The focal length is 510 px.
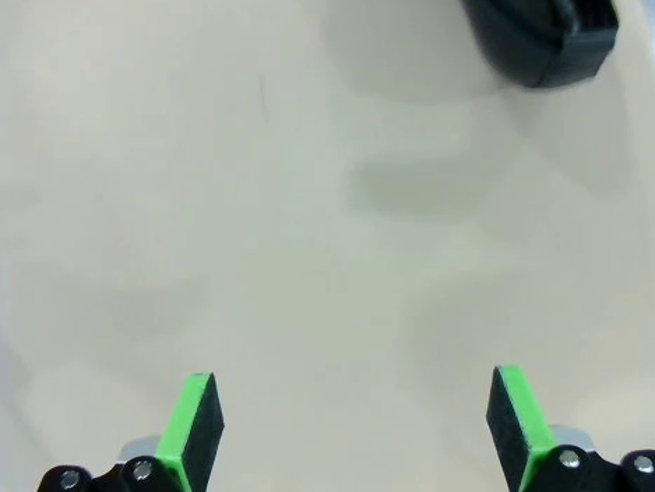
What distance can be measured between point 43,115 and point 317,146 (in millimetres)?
203

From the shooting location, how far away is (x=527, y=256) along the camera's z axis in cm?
30.3

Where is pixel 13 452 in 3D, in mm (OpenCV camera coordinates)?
(-342, 223, 444)

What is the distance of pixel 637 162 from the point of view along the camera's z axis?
273 millimetres

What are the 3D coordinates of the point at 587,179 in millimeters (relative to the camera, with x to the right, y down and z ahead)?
(159, -41, 282)

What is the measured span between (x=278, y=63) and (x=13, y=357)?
351 mm

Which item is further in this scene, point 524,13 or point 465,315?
point 465,315

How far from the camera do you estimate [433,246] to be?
310mm

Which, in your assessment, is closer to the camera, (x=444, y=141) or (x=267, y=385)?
(x=444, y=141)

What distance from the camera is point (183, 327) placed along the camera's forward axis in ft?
1.163

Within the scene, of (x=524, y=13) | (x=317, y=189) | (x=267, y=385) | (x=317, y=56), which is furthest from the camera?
(x=267, y=385)

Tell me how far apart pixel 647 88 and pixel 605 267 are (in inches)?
4.69

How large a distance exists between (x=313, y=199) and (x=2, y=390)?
37.2cm

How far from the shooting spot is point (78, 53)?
0.301 metres

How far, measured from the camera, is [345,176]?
30.4 centimetres

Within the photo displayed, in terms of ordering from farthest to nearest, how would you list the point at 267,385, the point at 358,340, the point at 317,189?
the point at 267,385 → the point at 358,340 → the point at 317,189

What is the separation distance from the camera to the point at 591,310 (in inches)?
12.14

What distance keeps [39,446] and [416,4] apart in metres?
0.512

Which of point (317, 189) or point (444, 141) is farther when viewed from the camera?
point (317, 189)

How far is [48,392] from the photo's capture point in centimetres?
40.1

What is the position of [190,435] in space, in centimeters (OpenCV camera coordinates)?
(-3.1, 4.2, 10.6)

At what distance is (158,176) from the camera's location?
1.052 ft
